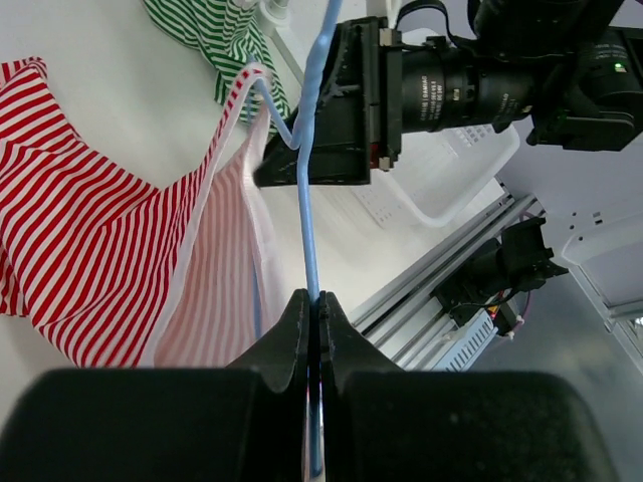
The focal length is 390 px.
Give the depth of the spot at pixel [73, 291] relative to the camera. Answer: 35.0 cm
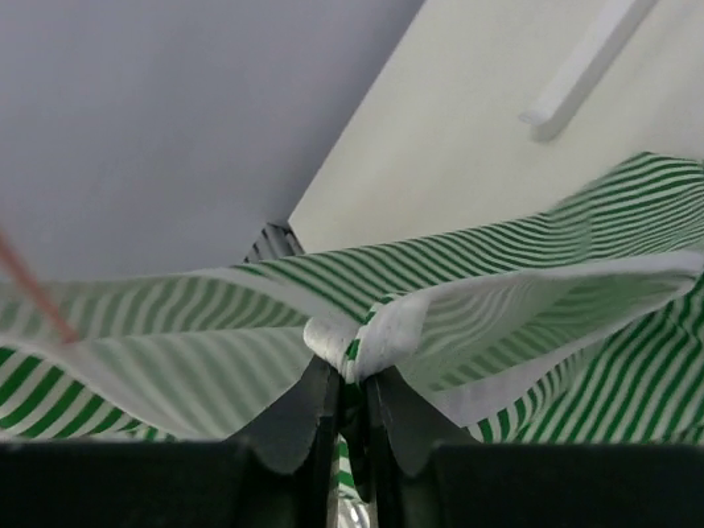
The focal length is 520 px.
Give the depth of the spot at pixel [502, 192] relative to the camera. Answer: 49.4 cm
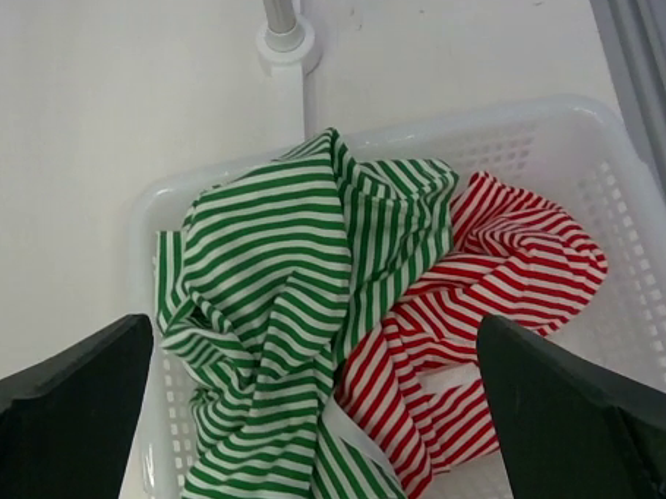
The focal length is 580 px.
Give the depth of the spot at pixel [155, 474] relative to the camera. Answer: 33.6 cm
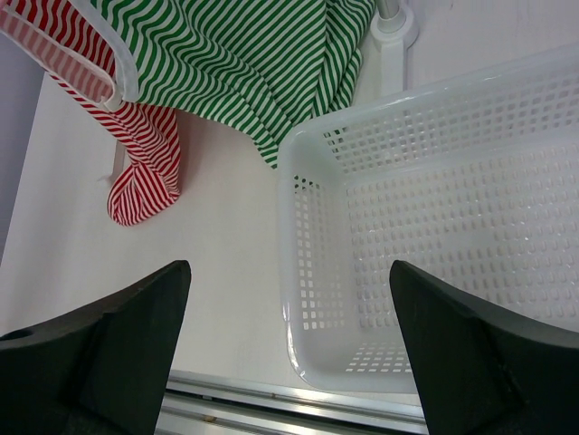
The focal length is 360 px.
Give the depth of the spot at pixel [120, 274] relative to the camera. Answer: 58.4 cm
